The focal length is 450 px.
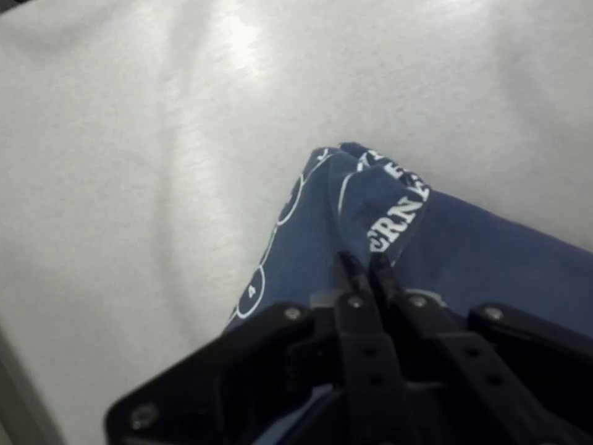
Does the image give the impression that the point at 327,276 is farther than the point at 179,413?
Yes

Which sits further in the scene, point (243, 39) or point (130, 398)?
point (243, 39)

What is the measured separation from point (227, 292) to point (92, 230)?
0.095 m

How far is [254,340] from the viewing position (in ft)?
0.354

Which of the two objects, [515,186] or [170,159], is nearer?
[515,186]

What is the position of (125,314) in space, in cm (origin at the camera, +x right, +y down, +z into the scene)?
(-10.9, 5.8, 28.3)

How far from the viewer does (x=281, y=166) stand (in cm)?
25.8

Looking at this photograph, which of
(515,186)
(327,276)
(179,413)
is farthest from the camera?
(515,186)

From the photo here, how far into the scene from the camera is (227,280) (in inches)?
10.62

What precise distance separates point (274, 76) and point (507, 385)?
207 mm

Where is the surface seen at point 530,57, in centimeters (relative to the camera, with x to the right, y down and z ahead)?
(11.7, -8.3, 23.3)

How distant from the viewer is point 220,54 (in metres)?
0.258

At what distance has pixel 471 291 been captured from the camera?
0.229m

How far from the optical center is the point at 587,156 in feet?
0.769

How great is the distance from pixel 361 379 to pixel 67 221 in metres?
0.252

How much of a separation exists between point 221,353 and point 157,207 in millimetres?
186

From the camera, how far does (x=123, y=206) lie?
27.6cm

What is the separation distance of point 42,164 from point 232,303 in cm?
15.0

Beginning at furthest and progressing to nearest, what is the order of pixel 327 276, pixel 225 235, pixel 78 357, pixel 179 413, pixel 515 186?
1. pixel 78 357
2. pixel 225 235
3. pixel 515 186
4. pixel 327 276
5. pixel 179 413

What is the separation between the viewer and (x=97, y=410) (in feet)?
0.963

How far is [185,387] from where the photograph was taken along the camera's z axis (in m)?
0.092

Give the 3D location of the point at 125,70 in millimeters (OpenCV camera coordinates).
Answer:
(-103, -91, 267)

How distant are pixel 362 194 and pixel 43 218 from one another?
0.710ft
